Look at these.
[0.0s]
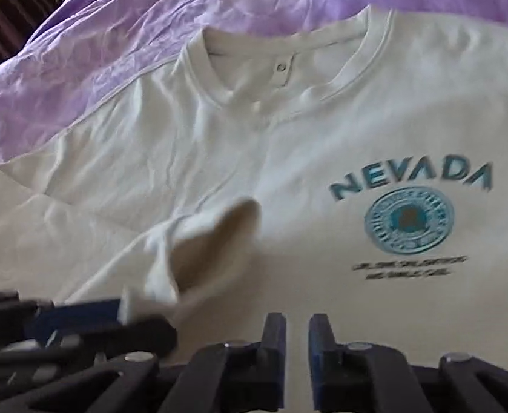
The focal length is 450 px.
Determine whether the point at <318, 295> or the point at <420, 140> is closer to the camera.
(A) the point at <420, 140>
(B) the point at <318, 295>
(B) the point at <318, 295>

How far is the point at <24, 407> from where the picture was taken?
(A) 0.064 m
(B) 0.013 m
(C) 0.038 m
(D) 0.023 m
(A) 0.064 m

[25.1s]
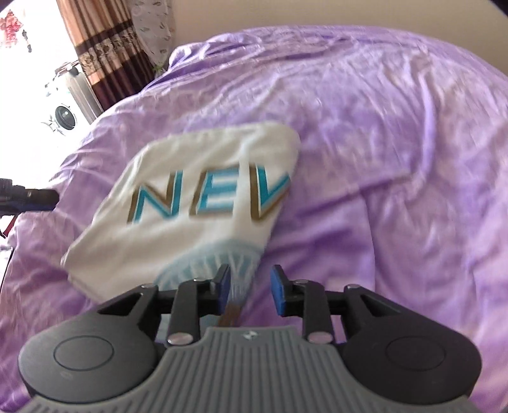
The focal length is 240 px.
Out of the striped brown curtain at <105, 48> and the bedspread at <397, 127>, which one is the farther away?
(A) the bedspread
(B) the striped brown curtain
(B) the striped brown curtain

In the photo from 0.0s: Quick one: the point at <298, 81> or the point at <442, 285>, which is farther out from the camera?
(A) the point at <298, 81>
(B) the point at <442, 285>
(A) the point at <298, 81>

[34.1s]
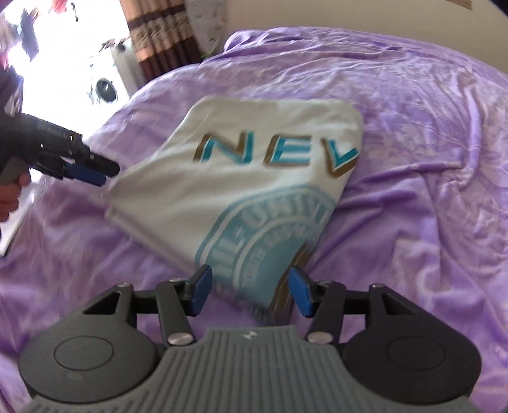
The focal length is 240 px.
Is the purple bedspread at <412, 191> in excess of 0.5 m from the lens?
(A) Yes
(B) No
(B) No

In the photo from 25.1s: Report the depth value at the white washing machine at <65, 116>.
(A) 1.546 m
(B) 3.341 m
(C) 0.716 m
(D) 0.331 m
(A) 1.546 m

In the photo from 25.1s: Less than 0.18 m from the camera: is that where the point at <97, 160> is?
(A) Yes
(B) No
(B) No

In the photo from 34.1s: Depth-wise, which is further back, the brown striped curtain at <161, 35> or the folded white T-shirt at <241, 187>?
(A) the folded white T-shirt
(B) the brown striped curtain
(B) the brown striped curtain

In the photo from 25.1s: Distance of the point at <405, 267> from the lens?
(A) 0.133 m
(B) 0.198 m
(B) 0.198 m

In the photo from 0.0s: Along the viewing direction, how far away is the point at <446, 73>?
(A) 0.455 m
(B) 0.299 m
(B) 0.299 m

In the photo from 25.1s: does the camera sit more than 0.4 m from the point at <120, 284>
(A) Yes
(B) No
(B) No

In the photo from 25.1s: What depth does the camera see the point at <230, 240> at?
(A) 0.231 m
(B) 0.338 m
(A) 0.231 m

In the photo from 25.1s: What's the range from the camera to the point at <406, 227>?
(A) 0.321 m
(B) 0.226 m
(B) 0.226 m

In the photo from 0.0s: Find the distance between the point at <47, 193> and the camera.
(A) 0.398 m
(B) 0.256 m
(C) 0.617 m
(A) 0.398 m

